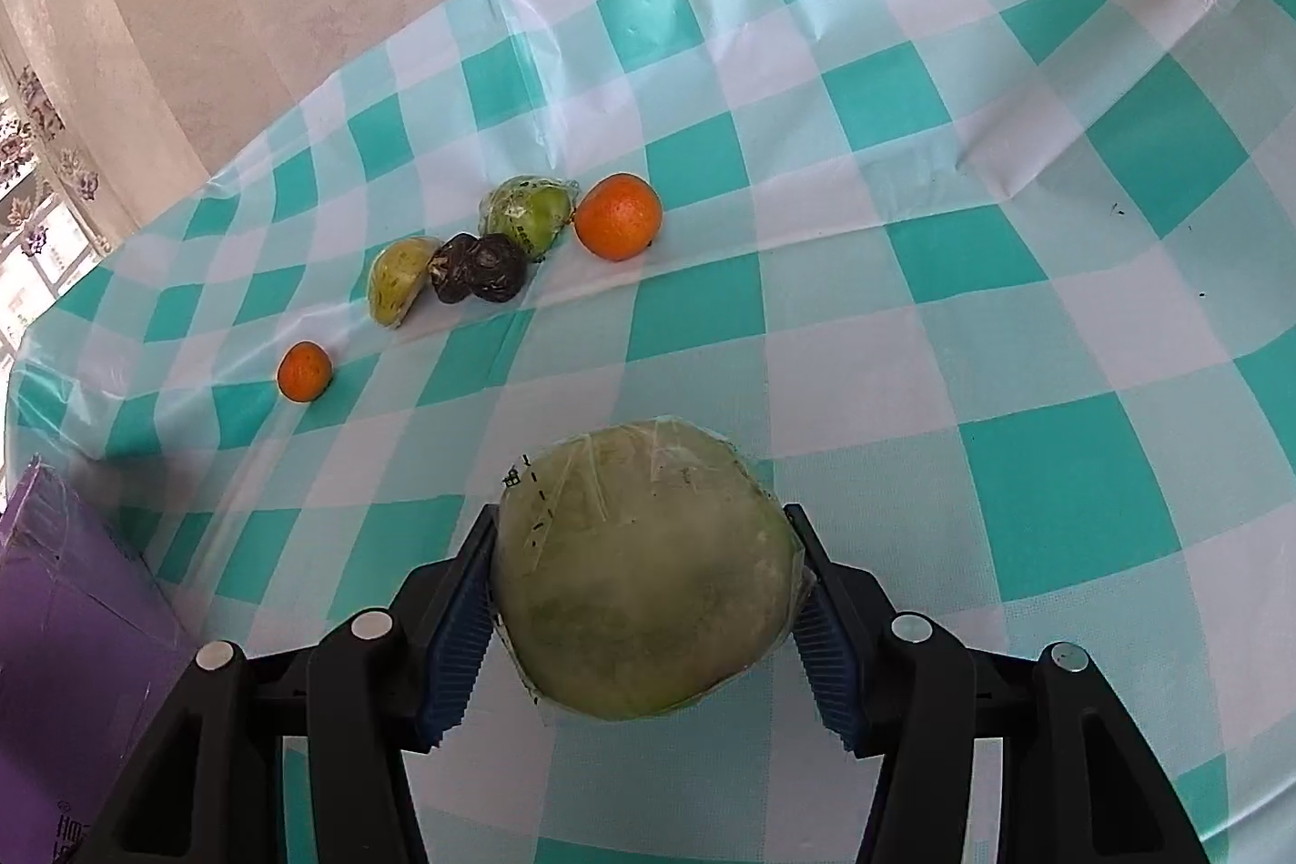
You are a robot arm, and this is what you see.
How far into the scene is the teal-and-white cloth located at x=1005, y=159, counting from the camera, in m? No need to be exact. 0.20
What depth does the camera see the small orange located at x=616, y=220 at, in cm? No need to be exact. 26
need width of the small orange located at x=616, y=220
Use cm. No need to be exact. 4
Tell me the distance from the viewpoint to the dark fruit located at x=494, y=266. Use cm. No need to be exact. 30
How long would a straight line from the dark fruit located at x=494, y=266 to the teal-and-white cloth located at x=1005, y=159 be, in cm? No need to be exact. 27
